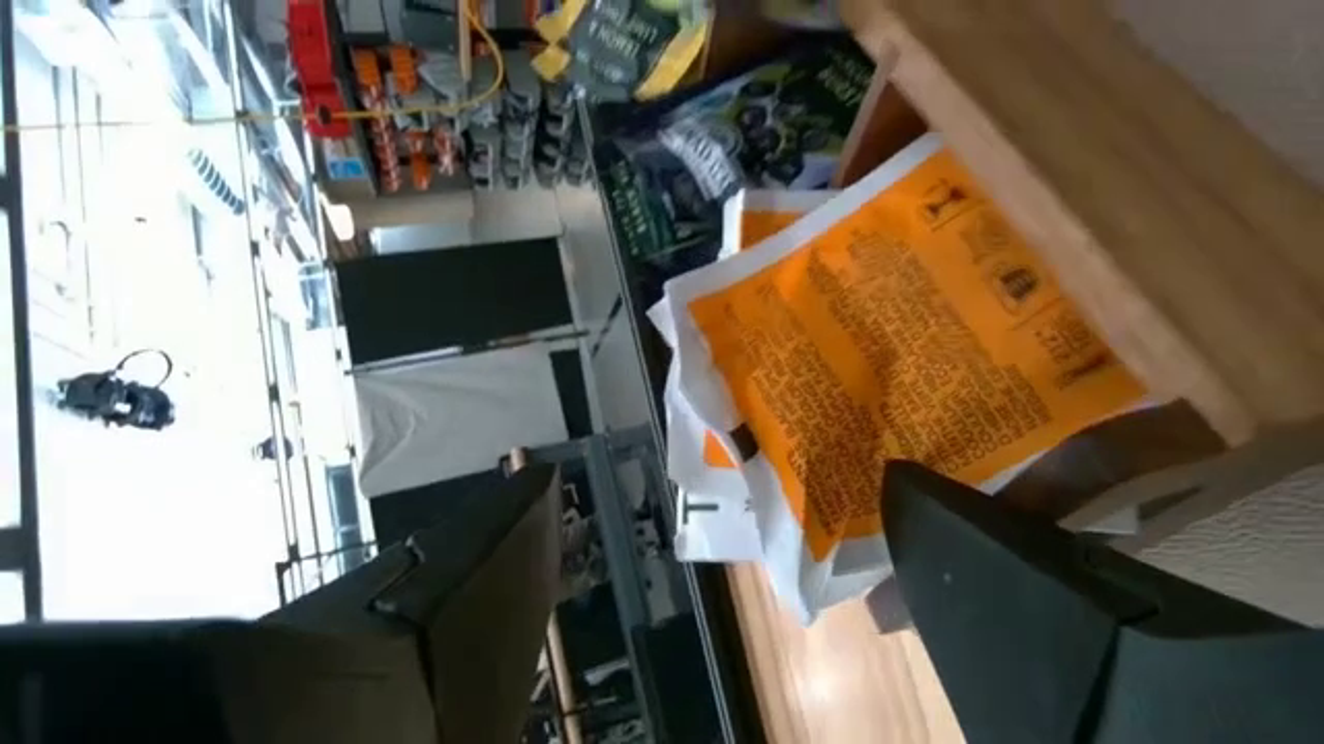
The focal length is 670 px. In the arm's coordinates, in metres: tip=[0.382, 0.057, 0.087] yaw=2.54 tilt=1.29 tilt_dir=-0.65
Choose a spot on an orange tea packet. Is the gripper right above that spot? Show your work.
Orange tea packet: at (909, 339)
Where the gripper would land: (815, 482)
Gap right in the picture ≈ -0.004 m
Gap up in the picture ≈ 0.022 m
Picture right, in the arm's axes = (cos(yaw), sin(yaw)) = (cos(2.54), sin(2.54)) = (-0.824, 0.566)
Picture up, in the arm's axes = (-sin(yaw), cos(yaw)) = (-0.566, -0.824)
Move = gap right × picture right + gap up × picture up = -0.004 × (-0.824, 0.566) + 0.022 × (-0.566, -0.824) = (-0.009, -0.020) m
Goal = tip + move = (0.382, 0.057) + (-0.009, -0.020) = (0.373, 0.037) m
Distance to move = √((-0.009)² + (-0.020)²) = 0.022 m
Lined up (within 0.02 m)? 0.022 ≥ 0.02, so no
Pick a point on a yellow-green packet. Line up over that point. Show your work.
Yellow-green packet: at (619, 42)
Where the gripper would land: (815, 482)
Gap right in the picture ≈ -0.128 m
Gap up in the picture ≈ 0.088 m
Picture right, in the arm's axes = (cos(yaw), sin(yaw)) = (cos(2.54), sin(2.54)) = (-0.824, 0.566)
Picture up, in the arm's axes = (-sin(yaw), cos(yaw)) = (-0.566, -0.824)
Move = gap right × picture right + gap up × picture up = -0.128 × (-0.824, 0.566) + 0.088 × (-0.566, -0.824) = (0.056, -0.145) m
Goal = tip + move = (0.382, 0.057) + (0.056, -0.145) = (0.438, -0.088) m
Distance to move = √(0.056² + (-0.145)²) = 0.155 m
Lined up before moving (within 0.02 m)? 0.155 ≥ 0.02, so no
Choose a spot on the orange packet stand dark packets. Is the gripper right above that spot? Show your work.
Orange packet stand dark packets: at (723, 135)
Where the gripper would land: (815, 482)
Gap right in the picture ≈ -0.082 m
Gap up in the picture ≈ 0.059 m
Picture right, in the arm's axes = (cos(yaw), sin(yaw)) = (cos(2.54), sin(2.54)) = (-0.824, 0.566)
Picture up, in the arm's axes = (-sin(yaw), cos(yaw)) = (-0.566, -0.824)
Move = gap right × picture right + gap up × picture up = -0.082 × (-0.824, 0.566) + 0.059 × (-0.566, -0.824) = (0.034, -0.095) m
Goal = tip + move = (0.382, 0.057) + (0.034, -0.095) = (0.416, -0.038) m
Distance to move = √(0.034² + (-0.095)²) = 0.101 m
Lined up (within 0.02 m)? 0.101 ≥ 0.02, so no
